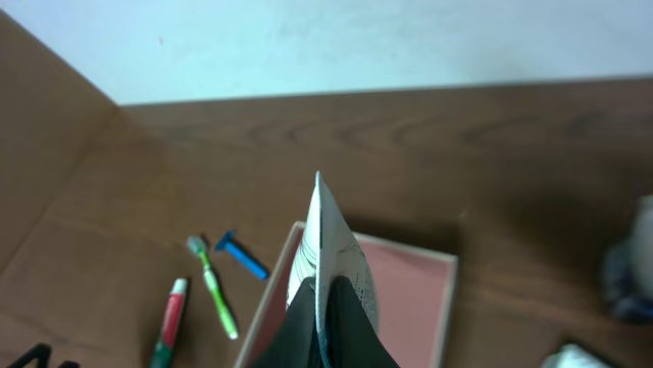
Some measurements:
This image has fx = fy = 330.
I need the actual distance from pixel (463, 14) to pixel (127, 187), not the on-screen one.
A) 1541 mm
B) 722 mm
B) 722 mm
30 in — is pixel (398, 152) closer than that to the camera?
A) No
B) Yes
B) Yes
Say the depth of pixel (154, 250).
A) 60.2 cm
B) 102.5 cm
A) 60.2 cm
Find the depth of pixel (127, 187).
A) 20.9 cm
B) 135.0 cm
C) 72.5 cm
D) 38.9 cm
C) 72.5 cm
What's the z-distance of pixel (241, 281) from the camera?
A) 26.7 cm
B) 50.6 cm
B) 50.6 cm
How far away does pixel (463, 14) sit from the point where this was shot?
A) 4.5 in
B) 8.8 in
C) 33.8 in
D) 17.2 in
D) 17.2 in
